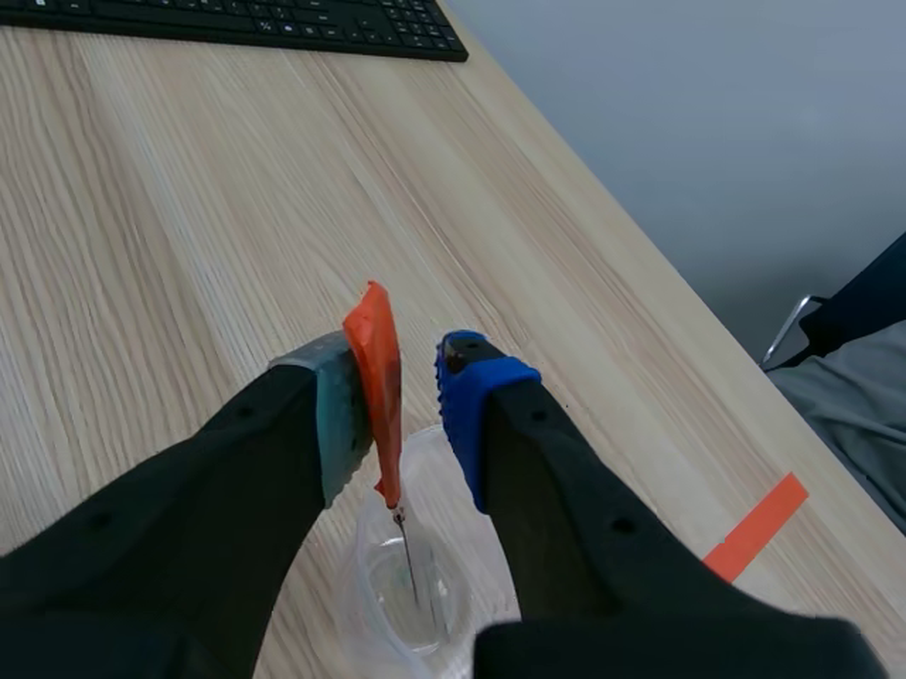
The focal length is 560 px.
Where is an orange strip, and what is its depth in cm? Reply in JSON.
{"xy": [728, 559], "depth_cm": 34.1}
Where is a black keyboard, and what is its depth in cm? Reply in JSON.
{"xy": [411, 28], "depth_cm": 53.4}
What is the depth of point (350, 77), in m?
0.469
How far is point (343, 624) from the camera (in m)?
0.237
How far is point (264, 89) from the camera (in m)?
0.415
